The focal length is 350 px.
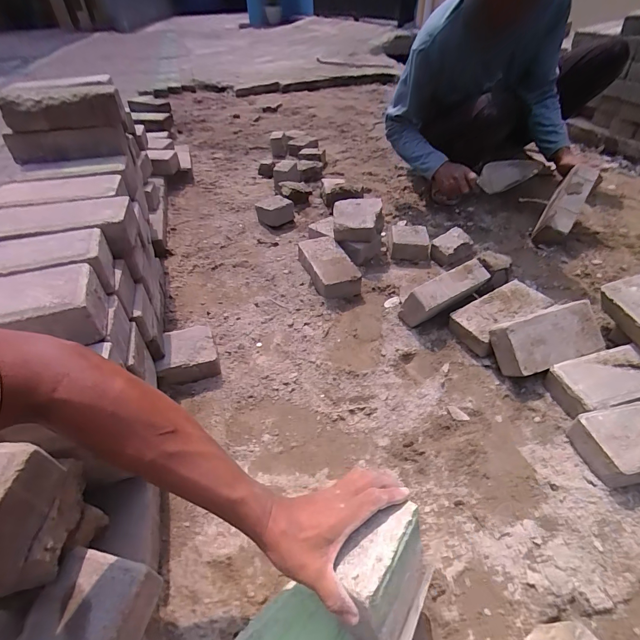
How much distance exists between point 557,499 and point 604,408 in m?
0.178

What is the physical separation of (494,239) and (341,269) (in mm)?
494

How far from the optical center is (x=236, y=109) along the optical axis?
222.3 centimetres

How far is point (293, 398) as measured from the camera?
689mm

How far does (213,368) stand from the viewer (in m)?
0.690

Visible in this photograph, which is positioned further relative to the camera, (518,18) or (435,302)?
(518,18)

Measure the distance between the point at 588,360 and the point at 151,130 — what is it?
1633mm

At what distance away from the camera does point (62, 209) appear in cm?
58.7

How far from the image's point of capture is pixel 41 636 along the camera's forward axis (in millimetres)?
329

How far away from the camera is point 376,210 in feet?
3.003

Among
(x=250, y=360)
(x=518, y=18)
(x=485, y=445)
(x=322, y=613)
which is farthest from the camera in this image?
(x=518, y=18)

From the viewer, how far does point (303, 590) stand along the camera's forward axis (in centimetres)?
40.0

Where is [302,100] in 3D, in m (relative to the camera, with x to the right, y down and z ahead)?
(-0.103, -1.291, 2.064)

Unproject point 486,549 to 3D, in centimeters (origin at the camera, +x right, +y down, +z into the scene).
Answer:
(23.2, 32.0, 48.9)

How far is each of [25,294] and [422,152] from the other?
3.352 ft

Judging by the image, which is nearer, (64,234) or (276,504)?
(276,504)

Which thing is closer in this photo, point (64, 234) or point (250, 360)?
point (64, 234)

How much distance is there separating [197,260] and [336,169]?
0.722 m

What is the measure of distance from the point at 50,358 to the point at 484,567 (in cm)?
56.6

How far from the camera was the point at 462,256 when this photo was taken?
3.305 ft

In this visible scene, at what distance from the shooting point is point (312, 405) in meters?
0.676

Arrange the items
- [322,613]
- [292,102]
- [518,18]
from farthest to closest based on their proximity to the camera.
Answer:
[292,102] > [518,18] > [322,613]

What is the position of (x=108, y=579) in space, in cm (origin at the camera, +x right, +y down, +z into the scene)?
(-21.9, 26.8, 36.3)
